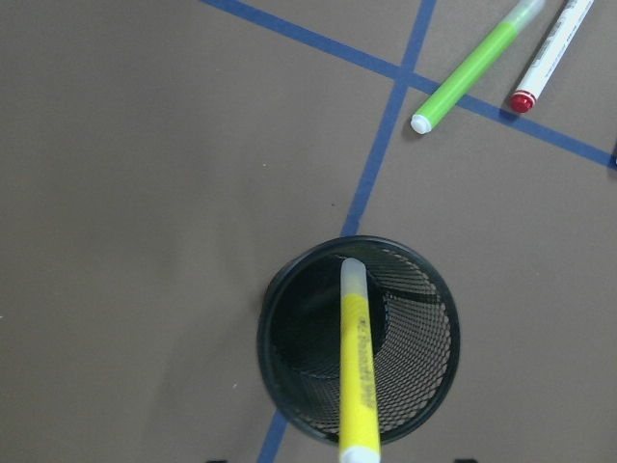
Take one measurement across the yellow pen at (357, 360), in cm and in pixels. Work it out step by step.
True size ≈ 1.4 cm
Edge pixels: (340, 360), (372, 360)
Size in the image = 372 - 340 = 32 px
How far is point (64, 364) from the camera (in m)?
0.27
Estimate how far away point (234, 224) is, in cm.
28.5
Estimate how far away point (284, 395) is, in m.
0.20
